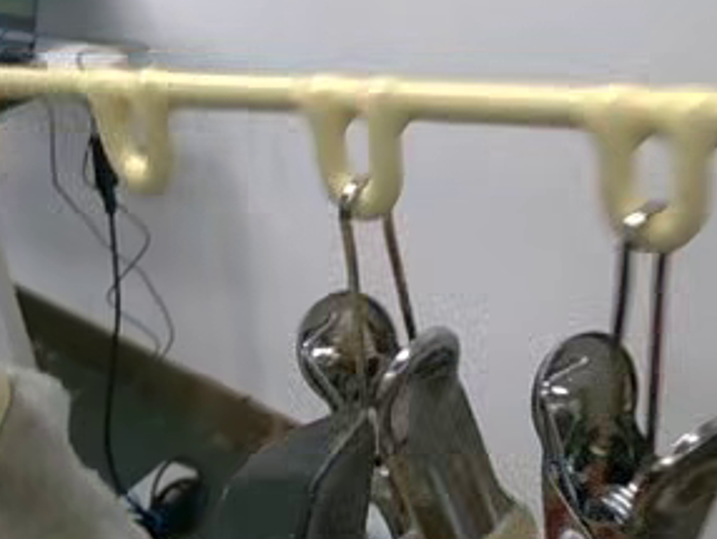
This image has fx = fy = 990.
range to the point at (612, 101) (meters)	0.122
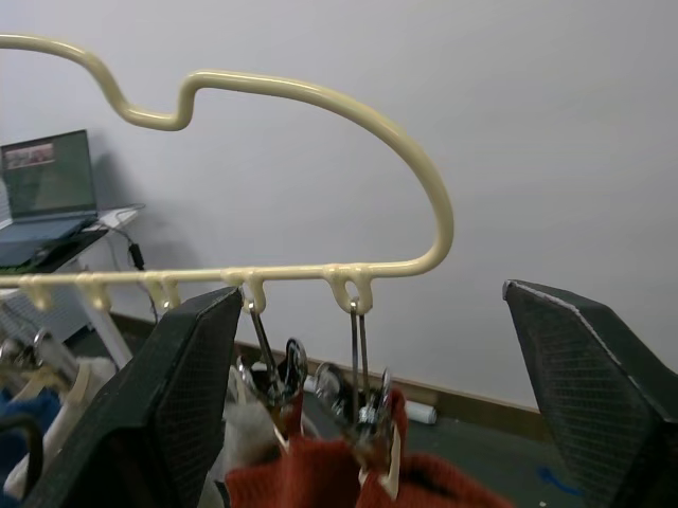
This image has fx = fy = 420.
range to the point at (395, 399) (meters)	0.154
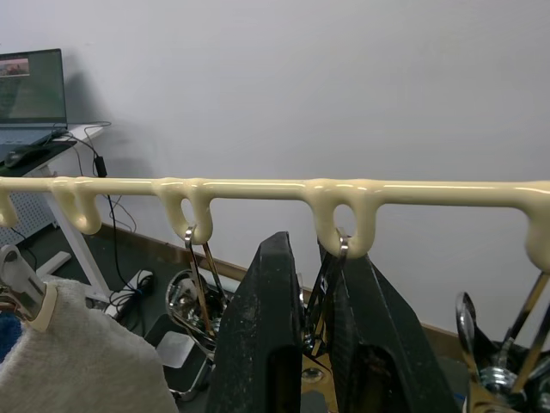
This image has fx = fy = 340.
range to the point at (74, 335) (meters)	0.152
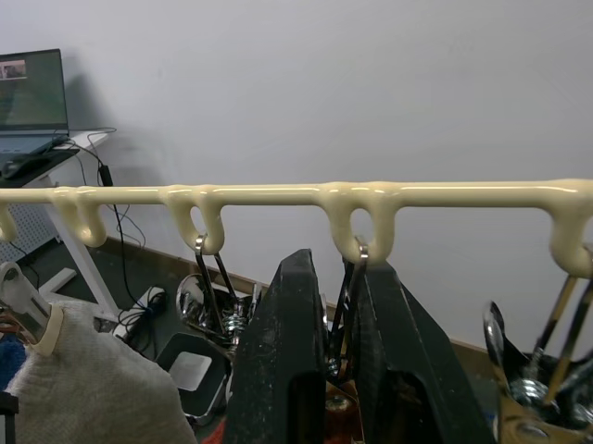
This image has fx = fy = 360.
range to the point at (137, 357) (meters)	0.187
